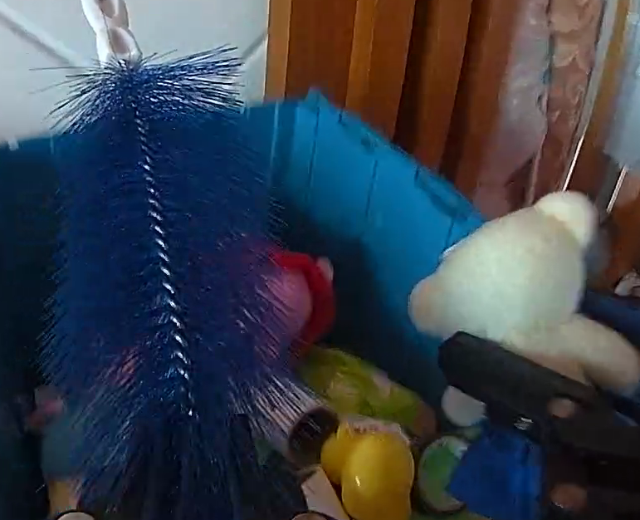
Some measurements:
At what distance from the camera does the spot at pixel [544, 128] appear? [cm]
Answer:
About 103.4 centimetres.
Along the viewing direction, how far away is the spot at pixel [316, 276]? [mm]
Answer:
About 405 millimetres.
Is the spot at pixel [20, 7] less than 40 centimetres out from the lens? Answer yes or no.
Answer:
No.
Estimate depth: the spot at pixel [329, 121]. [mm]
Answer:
About 491 millimetres.
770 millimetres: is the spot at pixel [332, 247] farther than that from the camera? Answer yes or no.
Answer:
No.
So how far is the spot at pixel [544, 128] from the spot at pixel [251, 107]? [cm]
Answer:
About 79.9 centimetres.
